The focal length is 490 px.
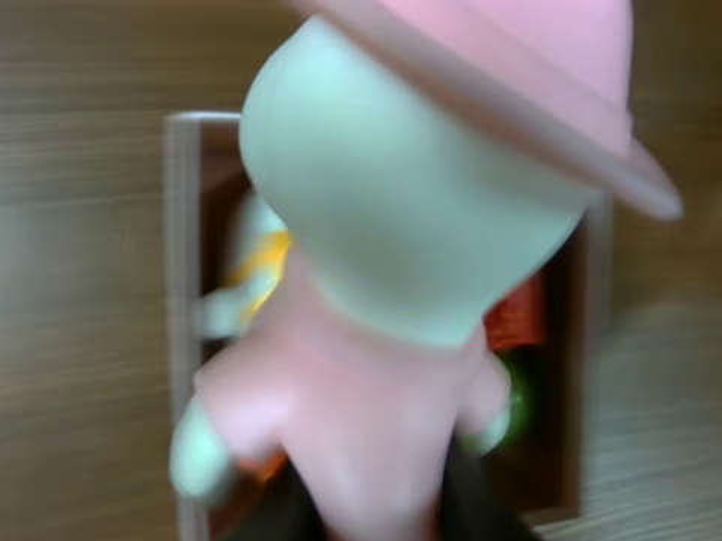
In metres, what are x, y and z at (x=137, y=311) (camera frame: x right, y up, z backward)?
(-0.120, -0.022, -0.269)

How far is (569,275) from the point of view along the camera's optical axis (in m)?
0.248

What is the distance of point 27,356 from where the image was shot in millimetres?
258

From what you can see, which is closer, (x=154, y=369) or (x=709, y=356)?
(x=154, y=369)

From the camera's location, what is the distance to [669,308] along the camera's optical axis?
358 millimetres

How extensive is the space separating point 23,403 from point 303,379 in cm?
24.1

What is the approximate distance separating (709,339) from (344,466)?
1.326ft

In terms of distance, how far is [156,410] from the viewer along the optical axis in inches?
10.82

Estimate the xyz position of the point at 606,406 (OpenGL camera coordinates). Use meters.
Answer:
(0.182, -0.100, -0.350)

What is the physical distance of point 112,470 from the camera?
0.272 metres

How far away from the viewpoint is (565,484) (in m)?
0.250

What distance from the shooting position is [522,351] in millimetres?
257

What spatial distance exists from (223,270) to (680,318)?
1.100ft

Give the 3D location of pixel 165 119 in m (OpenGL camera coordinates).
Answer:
(-0.104, 0.080, -0.265)

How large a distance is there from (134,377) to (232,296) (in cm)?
8.6

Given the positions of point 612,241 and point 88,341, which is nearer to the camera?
point 88,341

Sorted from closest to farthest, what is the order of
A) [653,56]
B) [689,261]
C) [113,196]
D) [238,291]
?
1. [238,291]
2. [113,196]
3. [653,56]
4. [689,261]

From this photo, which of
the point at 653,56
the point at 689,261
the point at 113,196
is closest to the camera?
the point at 113,196

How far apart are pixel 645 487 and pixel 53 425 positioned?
1.335 ft

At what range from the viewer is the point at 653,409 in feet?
1.188

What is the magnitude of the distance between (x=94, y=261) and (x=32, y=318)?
4.1 cm

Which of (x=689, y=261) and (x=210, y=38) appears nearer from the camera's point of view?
(x=210, y=38)

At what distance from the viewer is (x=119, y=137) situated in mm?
260
